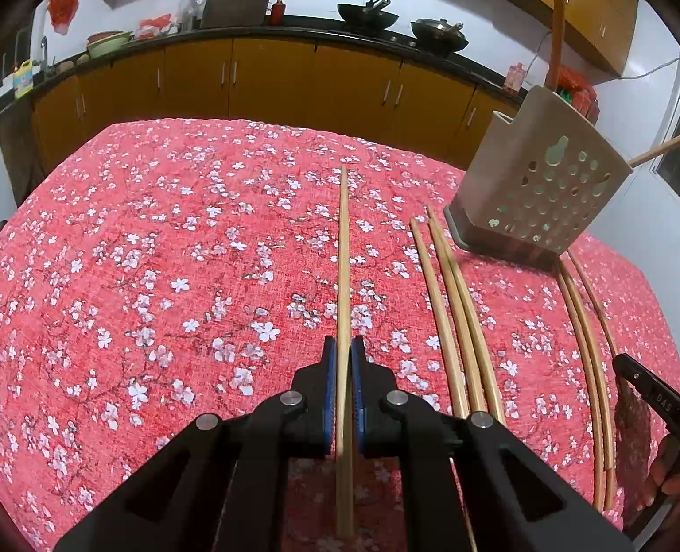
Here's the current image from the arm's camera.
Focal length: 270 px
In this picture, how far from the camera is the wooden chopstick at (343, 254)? Close to 170mm.
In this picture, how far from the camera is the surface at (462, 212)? Close to 205mm.
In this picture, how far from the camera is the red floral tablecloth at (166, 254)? Close to 143mm.
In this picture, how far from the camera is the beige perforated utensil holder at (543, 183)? Close to 149mm.
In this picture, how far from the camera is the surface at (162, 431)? Close to 85mm.
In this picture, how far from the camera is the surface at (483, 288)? Close to 180mm.
